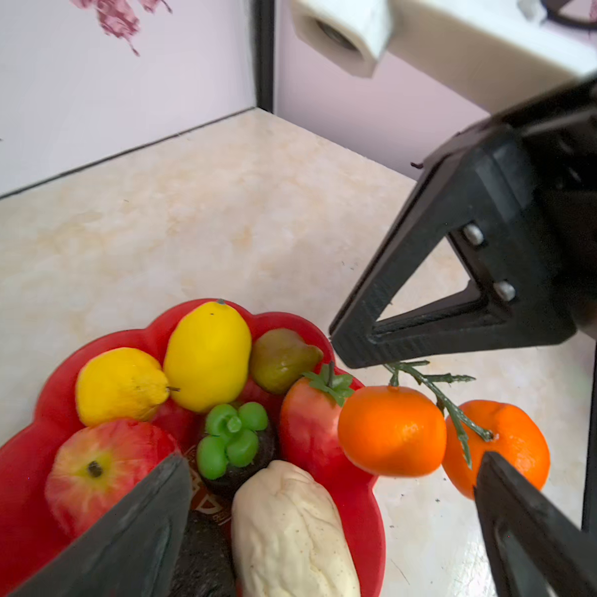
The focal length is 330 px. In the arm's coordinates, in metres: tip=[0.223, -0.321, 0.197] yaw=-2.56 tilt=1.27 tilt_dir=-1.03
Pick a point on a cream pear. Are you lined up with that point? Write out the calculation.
Cream pear: pixel (290, 522)
Where the gripper would land if it went straight down: (300, 558)
Offset right in the image ≈ -0.006 m
Offset up in the image ≈ 0.015 m
Image right, in the arm's axes = (cos(yaw), sin(yaw)) = (cos(-2.56), sin(-2.56)) = (-0.836, -0.549)
Image up, in the arm's axes = (-sin(yaw), cos(yaw)) = (0.549, -0.836)
Move = offset right × image right + offset up × image up = -0.006 × (-0.836, -0.549) + 0.015 × (0.549, -0.836) = (0.013, -0.009) m
Target = tip + move = (0.223, -0.321) + (0.013, -0.009) = (0.236, -0.330) m
Distance to move = √(0.013² + (-0.009)²) = 0.016 m
Lined up (within 0.02 m)? 0.016 < 0.02, so yes
